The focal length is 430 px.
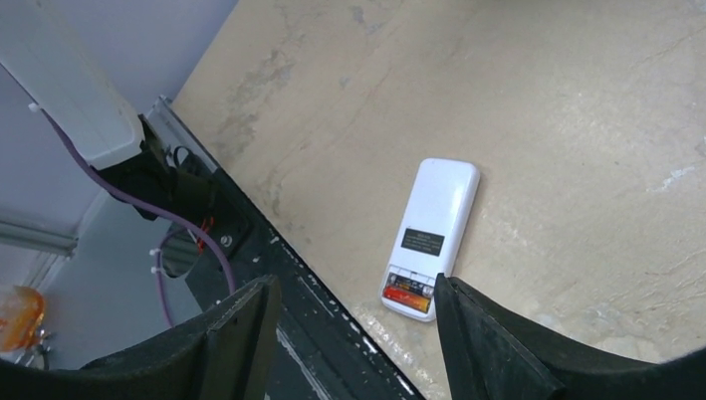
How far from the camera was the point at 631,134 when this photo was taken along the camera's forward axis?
0.302 m

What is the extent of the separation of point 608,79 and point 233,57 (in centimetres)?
52.2

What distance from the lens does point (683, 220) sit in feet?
0.882

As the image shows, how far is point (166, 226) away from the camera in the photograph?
0.612m

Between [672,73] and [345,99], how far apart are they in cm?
30.3

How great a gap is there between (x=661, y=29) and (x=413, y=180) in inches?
8.77

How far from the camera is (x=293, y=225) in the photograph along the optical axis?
18.56 inches

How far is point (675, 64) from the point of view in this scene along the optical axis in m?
0.299

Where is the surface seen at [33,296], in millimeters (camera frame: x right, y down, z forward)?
(-542, 163, 739)

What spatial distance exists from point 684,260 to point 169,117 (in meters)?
0.700

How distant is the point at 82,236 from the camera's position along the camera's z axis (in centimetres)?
75.8

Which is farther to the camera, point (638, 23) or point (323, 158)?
point (323, 158)

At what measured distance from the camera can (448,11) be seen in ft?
1.438

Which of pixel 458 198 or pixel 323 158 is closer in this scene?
pixel 458 198

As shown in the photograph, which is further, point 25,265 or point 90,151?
point 25,265

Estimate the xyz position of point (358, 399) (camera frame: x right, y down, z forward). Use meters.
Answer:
(0.005, 0.166, 0.358)

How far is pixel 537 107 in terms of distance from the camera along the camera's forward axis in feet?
1.149

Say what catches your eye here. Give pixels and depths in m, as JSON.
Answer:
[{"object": "remote control", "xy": [438, 213], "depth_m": 0.353}]
